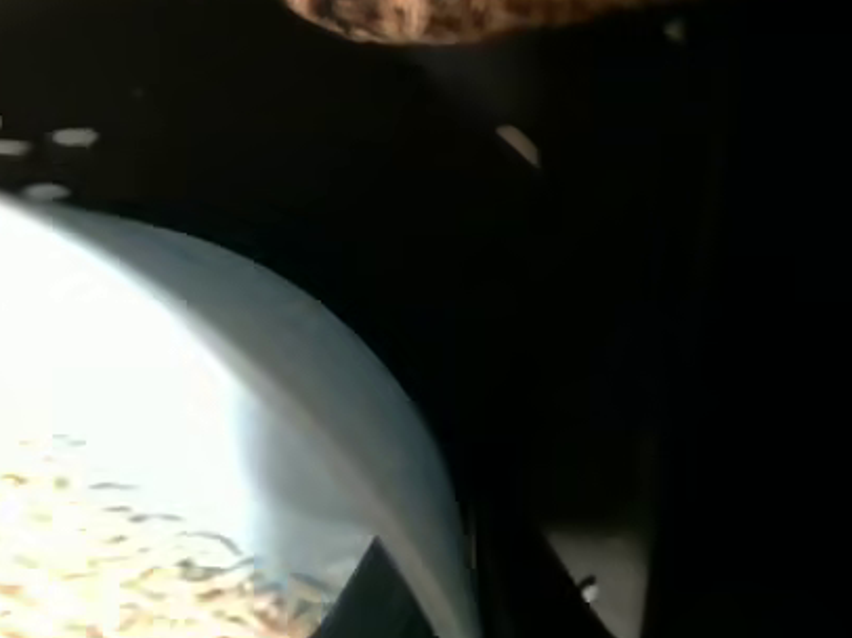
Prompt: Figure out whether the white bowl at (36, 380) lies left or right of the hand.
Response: Left.

